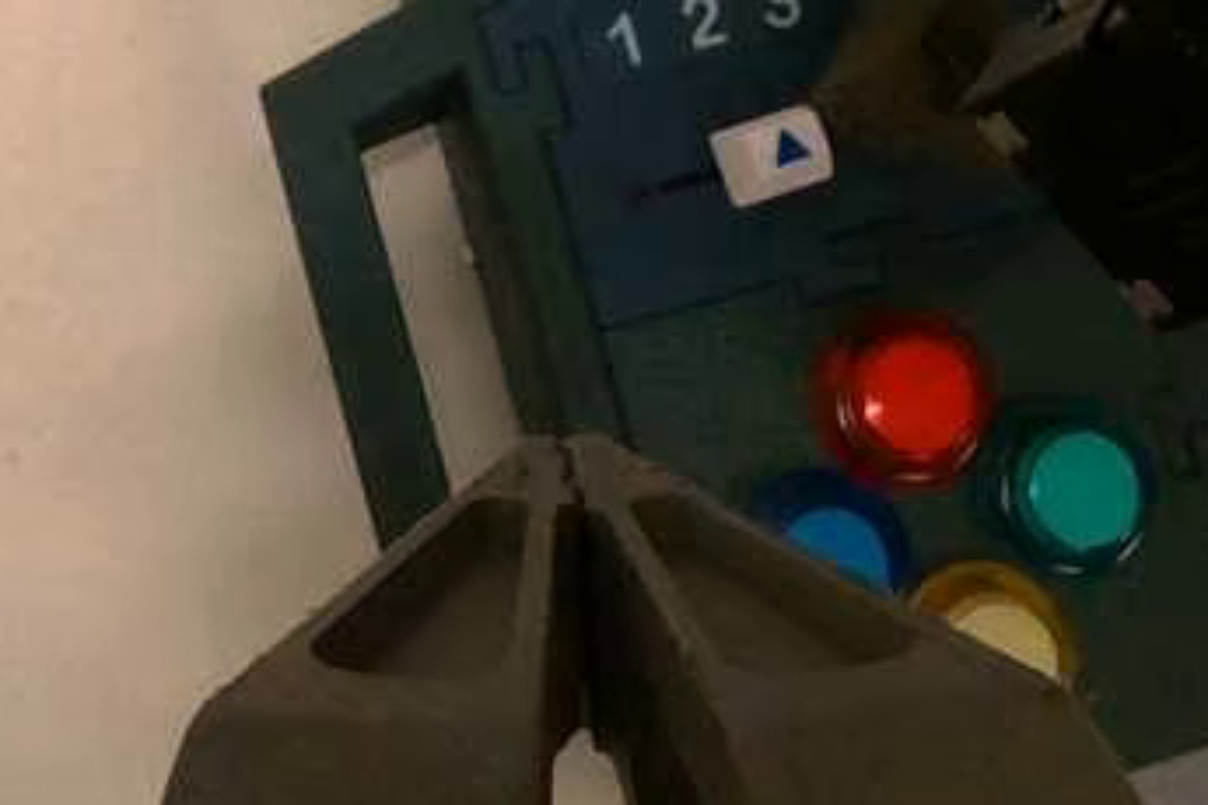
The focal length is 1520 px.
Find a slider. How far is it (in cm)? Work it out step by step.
Position in the image: (775, 155)
Edge pixels: (718, 174), (828, 137)
Size in pixels = sqrt((828 - 718)^2 + (174 - 137)^2) = 116 px
Real size ≈ 2.1 cm
Distance = focal length * real size / size in pixels = 1520 * 2.1 / 116 = 27.5 cm
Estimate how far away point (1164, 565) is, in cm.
27.2
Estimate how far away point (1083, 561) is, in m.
0.266
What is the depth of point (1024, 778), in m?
0.079
